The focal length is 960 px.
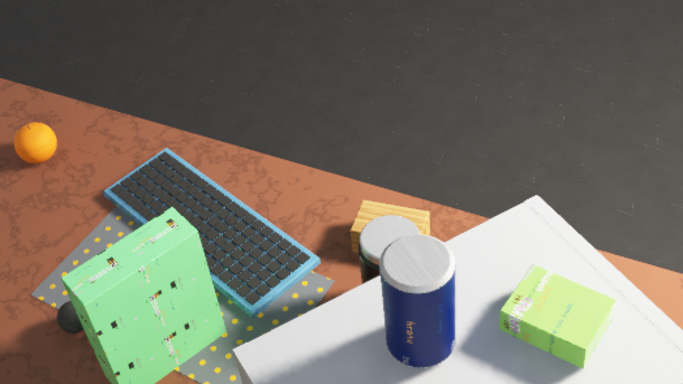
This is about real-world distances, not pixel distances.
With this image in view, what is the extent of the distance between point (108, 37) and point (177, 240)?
1832mm

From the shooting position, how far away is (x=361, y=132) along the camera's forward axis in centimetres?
244.5

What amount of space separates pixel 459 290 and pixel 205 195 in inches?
23.42

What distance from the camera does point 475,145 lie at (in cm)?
237.7

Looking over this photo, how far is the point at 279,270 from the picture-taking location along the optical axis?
4.431 ft

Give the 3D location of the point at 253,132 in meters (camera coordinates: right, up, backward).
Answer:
(-0.227, 0.155, -2.481)

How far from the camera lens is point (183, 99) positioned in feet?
8.52

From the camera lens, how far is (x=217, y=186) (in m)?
1.48

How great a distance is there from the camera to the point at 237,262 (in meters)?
1.37

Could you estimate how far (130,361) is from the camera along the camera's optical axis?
1.20 m

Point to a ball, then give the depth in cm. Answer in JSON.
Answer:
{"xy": [69, 319], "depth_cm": 129.2}

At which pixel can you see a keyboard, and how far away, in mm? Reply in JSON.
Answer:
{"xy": [224, 228], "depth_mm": 1414}

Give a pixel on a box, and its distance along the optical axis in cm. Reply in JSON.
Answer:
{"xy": [147, 302], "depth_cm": 116.2}

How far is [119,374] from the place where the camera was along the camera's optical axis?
1.20 metres

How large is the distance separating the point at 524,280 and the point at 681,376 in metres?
0.16

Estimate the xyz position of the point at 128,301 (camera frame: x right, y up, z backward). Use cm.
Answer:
(-25.3, -13.0, -113.7)
